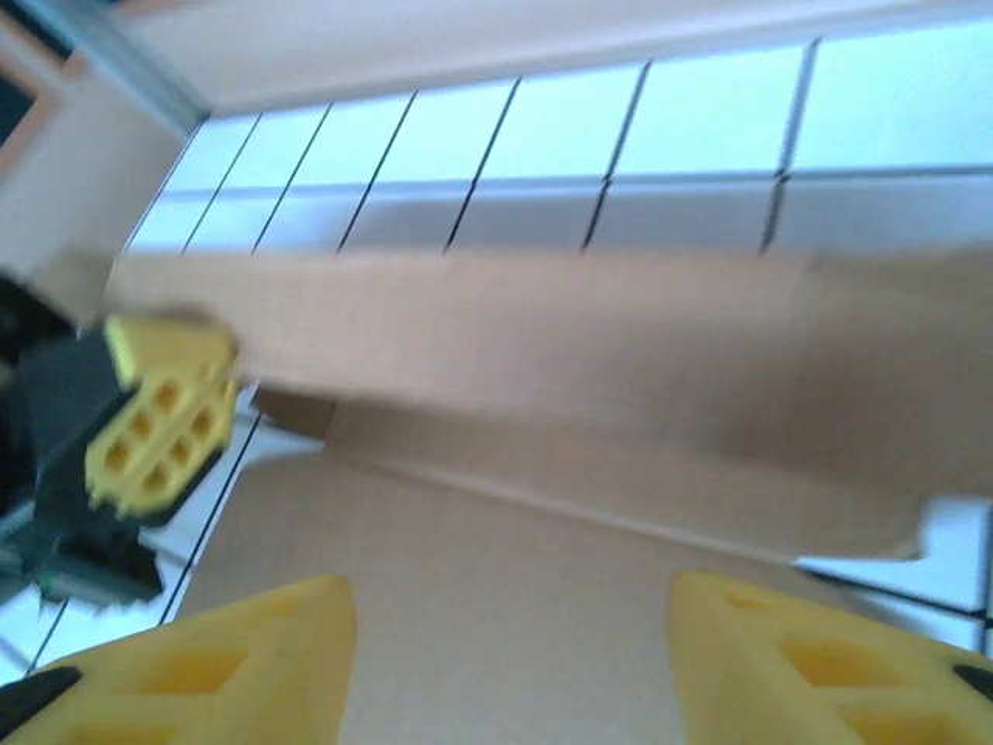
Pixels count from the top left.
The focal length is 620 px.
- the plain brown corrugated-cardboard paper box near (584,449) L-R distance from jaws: right: 4.1 centimeters
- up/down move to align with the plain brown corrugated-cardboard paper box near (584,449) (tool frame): down: 9.6 centimeters
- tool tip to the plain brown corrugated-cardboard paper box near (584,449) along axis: 19.1 centimeters
